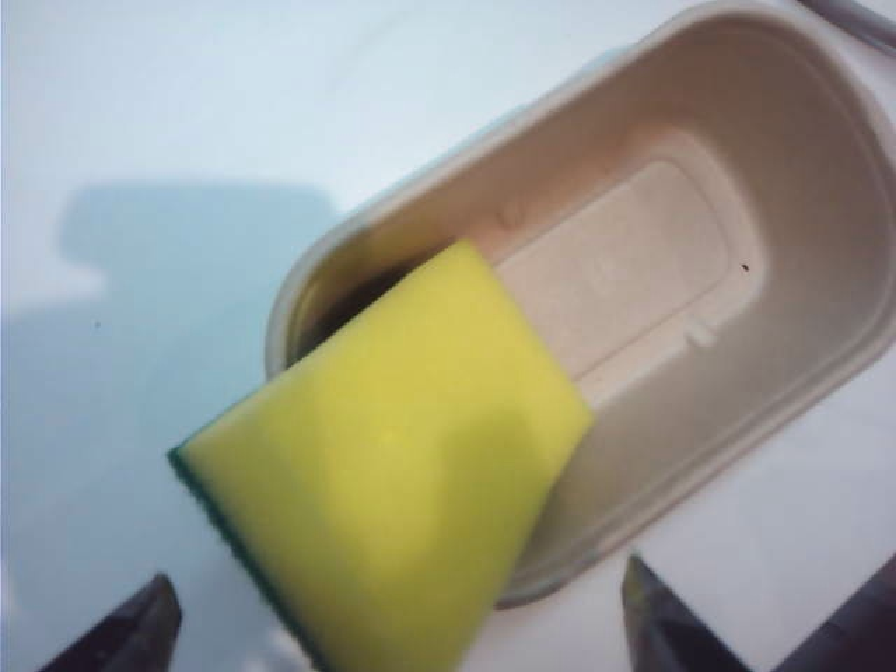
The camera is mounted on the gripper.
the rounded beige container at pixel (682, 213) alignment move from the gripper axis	8.7 cm right / 0.8 cm up
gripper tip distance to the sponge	4.5 cm
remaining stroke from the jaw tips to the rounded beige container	15.7 cm
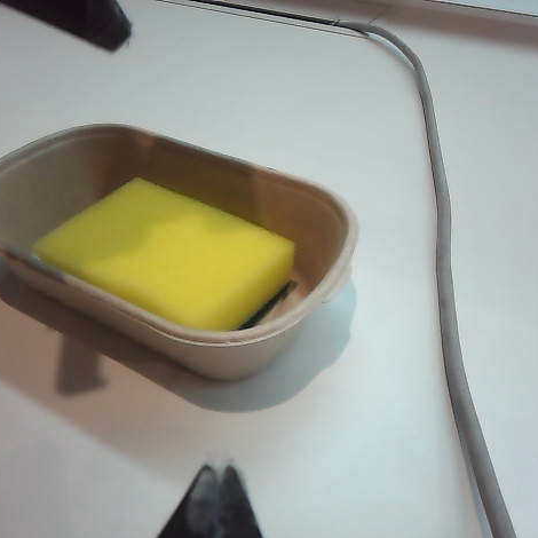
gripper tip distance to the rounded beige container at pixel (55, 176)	23.8 cm
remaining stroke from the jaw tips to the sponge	14.6 cm
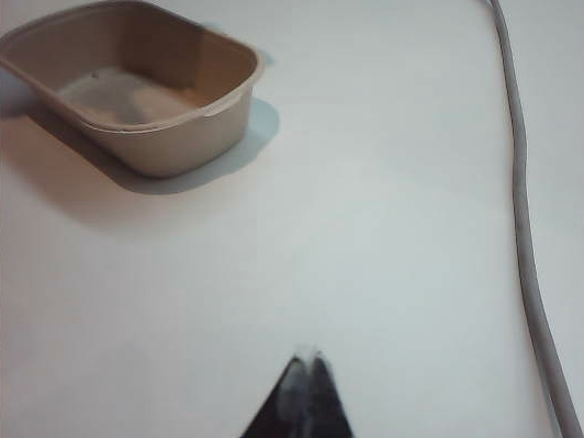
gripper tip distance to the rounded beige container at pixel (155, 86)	33.1 cm
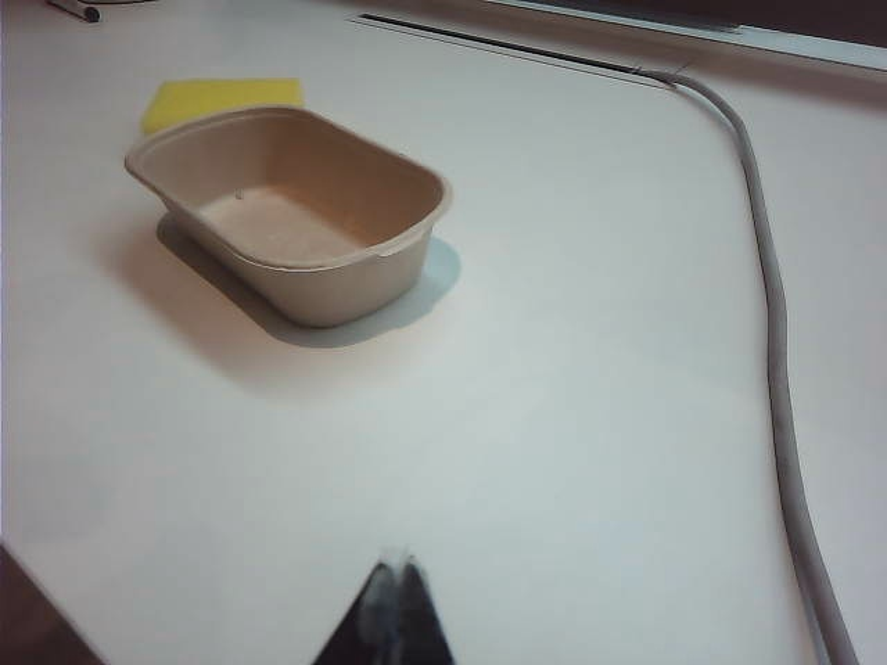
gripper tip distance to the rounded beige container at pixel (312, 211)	32.4 cm
